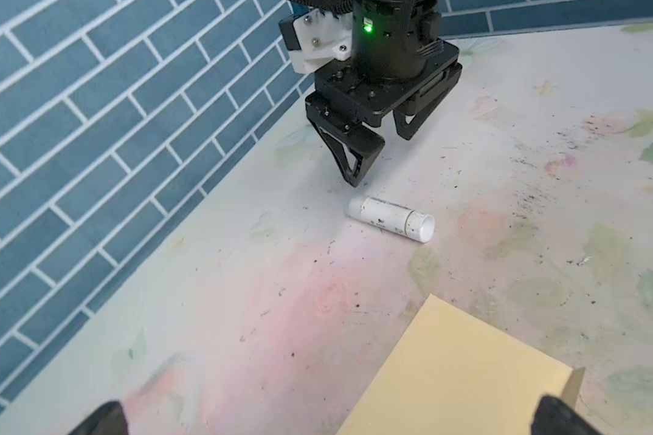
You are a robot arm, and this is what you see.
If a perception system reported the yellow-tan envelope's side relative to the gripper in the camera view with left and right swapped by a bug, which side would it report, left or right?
left
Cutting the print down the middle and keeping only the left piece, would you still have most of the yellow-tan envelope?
no
